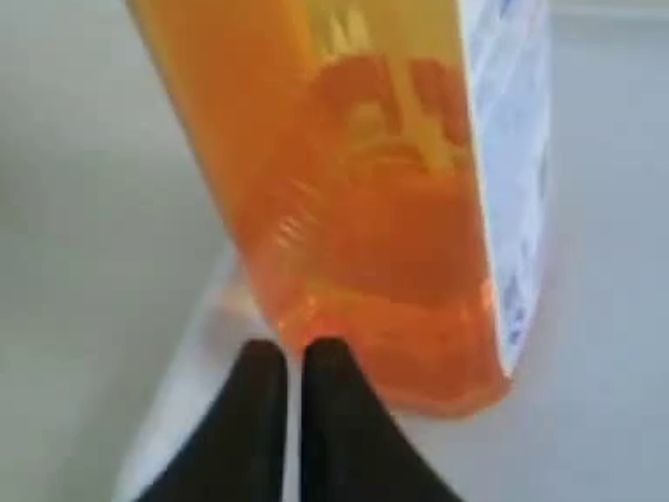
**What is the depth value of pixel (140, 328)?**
about 29.9 centimetres

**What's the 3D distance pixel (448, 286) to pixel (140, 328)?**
about 12.8 centimetres

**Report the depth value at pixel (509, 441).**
about 25.0 centimetres

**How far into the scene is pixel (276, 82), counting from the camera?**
about 17.9 centimetres

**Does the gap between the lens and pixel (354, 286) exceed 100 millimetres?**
yes

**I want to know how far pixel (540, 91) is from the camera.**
about 22.0 centimetres

